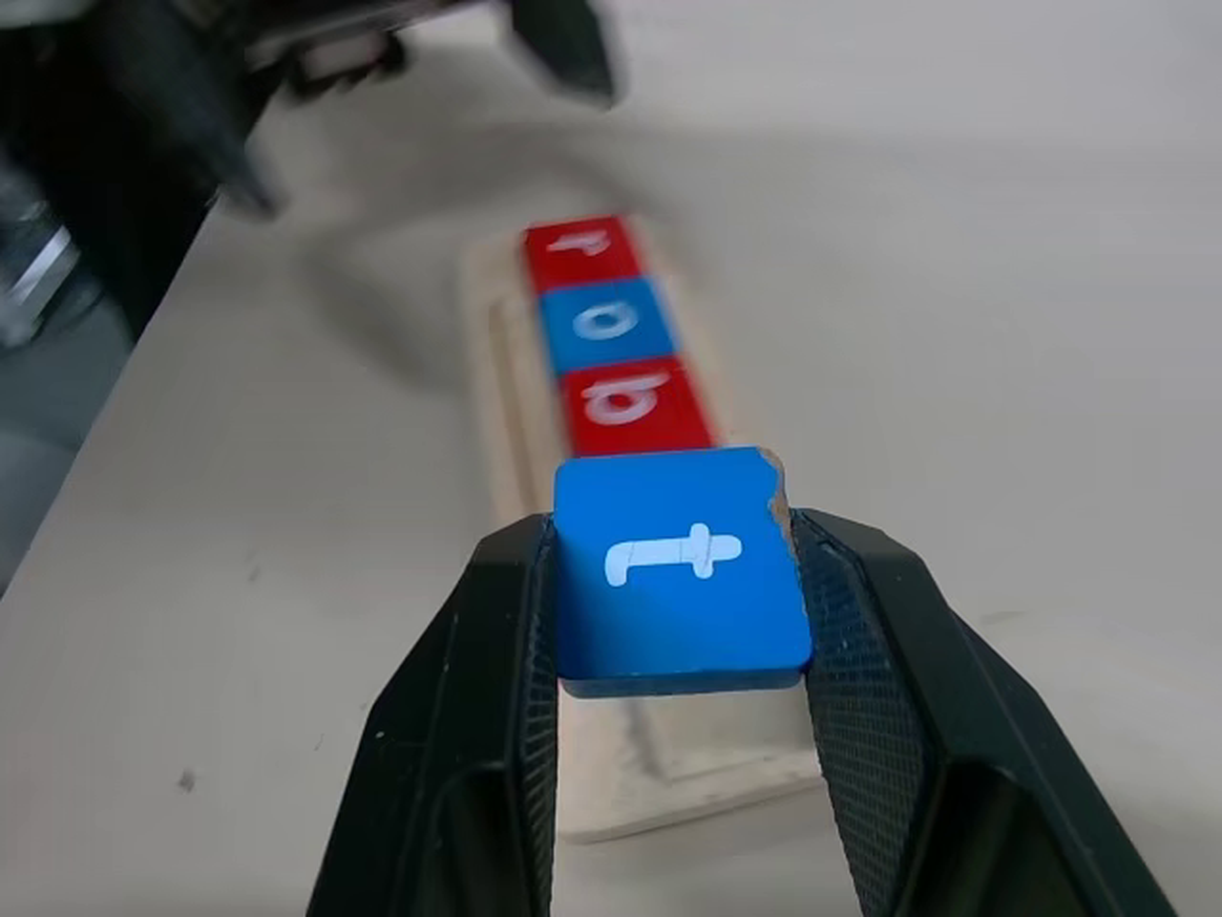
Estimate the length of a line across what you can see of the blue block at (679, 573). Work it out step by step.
Physical size ≈ 3.1 cm
Opposite edges: (672, 453), (687, 692)
Size in the image = sqrt((687 - 672)^2 + (692 - 453)^2) = 239 px
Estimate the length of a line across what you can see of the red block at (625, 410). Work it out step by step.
Physical size ≈ 3.0 cm
Opposite edges: (566, 419), (698, 400)
Size in the image = sqrt((698 - 566)^2 + (419 - 400)^2) = 133 px
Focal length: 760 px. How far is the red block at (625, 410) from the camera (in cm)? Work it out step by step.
Distance from the camera = focal length * physical size / size in the image = 760 * 3.0 / 133 = 17.1 cm
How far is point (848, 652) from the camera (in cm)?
7.6
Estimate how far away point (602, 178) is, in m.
0.251
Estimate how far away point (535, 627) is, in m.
0.073
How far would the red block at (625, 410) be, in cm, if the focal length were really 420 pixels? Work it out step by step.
Distance from the camera = focal length * physical size / size in the image = 420 * 3.0 / 133 = 9.5 cm
